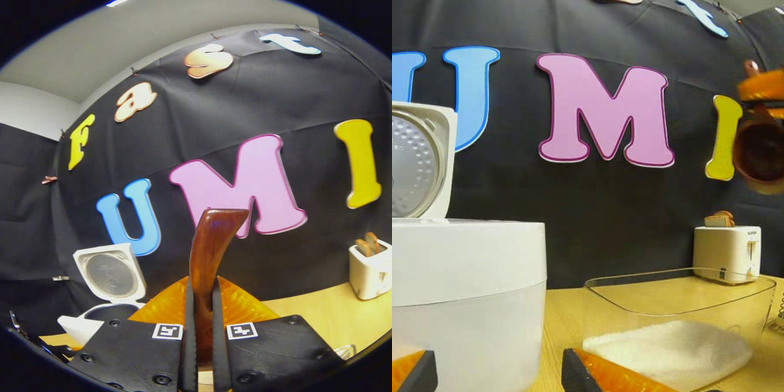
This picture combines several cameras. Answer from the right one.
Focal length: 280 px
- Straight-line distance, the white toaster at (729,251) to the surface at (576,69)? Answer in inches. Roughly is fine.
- roughly 24 inches
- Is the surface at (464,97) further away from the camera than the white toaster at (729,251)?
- no
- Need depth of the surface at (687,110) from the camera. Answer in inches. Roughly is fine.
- roughly 28 inches
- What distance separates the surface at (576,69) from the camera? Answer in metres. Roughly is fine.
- roughly 0.60 metres
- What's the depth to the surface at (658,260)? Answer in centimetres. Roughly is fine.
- roughly 73 centimetres
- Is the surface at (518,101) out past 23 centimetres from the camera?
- yes
